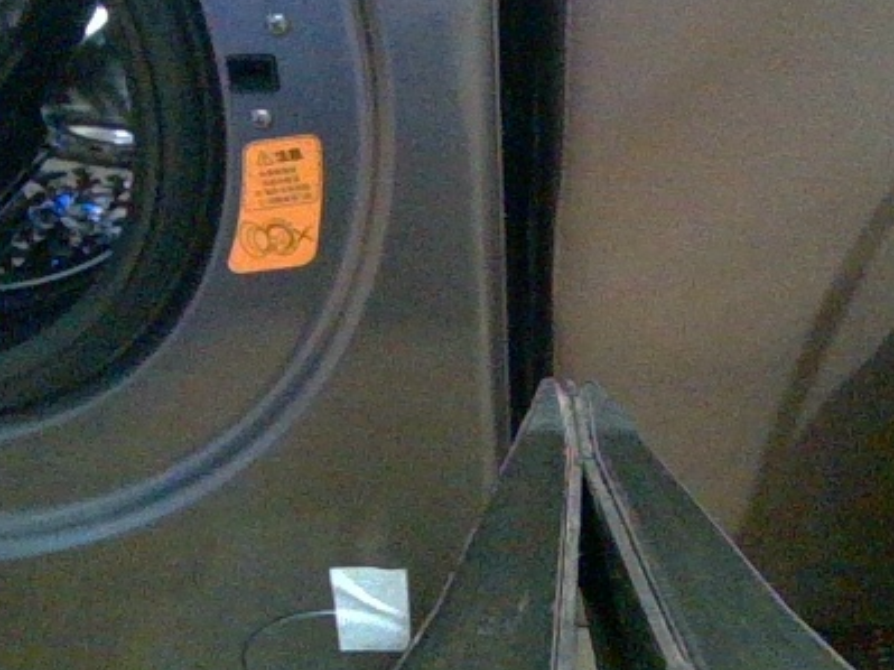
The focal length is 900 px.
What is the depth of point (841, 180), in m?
0.366
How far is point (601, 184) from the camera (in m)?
0.376
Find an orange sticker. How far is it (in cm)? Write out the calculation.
Pixel: (281, 205)
Endpoints: (243, 201), (321, 208)
Span in the image = √((321 - 243)² + (208 - 201)²) = 78 px
Physical span ≈ 3.1 cm
Depth = focal length · physical span / span in the image = 900 · 3.1 / 78 = 35.8 cm
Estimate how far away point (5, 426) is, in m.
0.425
